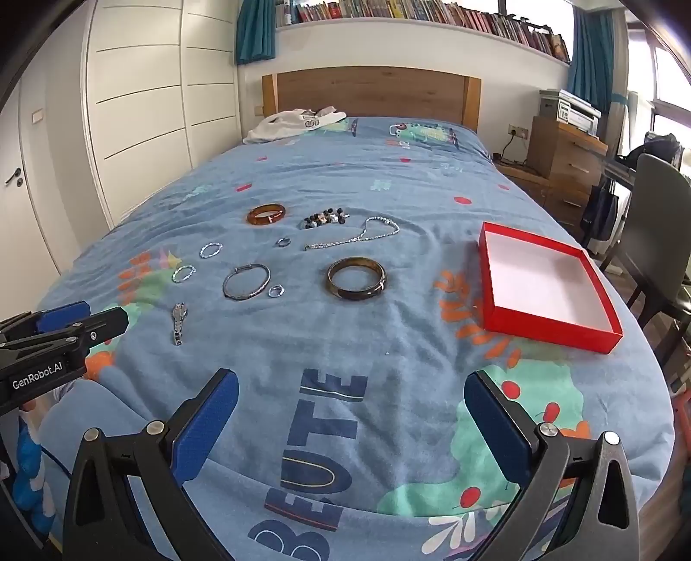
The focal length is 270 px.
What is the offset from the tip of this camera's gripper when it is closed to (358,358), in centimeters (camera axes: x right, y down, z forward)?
(0.5, 2.5, 12.2)

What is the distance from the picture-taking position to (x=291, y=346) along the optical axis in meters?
0.26

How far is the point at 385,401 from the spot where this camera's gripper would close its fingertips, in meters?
0.11

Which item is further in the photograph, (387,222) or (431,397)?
(387,222)

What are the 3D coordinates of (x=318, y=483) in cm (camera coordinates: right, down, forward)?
(-2.7, 15.2, 17.3)

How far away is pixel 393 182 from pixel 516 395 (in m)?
0.58

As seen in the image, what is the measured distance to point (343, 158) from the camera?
846 mm

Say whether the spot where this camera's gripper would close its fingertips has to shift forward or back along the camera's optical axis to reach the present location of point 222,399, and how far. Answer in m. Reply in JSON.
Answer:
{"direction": "back", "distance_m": 0.041}

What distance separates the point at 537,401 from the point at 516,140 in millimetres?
2074

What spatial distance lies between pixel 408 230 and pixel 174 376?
39.8 cm

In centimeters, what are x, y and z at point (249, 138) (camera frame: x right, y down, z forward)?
(-59.1, -90.5, 127.4)

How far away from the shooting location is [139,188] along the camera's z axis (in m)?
0.96

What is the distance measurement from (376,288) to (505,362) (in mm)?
170

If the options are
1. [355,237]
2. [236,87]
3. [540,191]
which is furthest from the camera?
[236,87]

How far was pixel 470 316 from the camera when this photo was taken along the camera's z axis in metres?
0.29

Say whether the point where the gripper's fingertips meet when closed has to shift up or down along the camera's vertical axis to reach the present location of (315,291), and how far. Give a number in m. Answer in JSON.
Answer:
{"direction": "up", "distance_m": 0.040}

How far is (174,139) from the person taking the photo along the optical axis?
1107mm

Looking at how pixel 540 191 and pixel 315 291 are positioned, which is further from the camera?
pixel 540 191

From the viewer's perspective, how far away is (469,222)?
47.0 centimetres

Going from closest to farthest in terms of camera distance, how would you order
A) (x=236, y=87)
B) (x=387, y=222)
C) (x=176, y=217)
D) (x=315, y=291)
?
(x=315, y=291), (x=387, y=222), (x=176, y=217), (x=236, y=87)

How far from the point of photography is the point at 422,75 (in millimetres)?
1296

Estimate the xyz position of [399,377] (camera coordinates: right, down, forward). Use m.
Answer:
(0.044, 0.077, 0.236)

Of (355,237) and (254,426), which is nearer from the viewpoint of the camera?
(254,426)

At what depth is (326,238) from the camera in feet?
1.33

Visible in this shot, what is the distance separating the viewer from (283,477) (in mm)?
175

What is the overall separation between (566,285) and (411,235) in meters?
0.28

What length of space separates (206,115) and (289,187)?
146.6cm
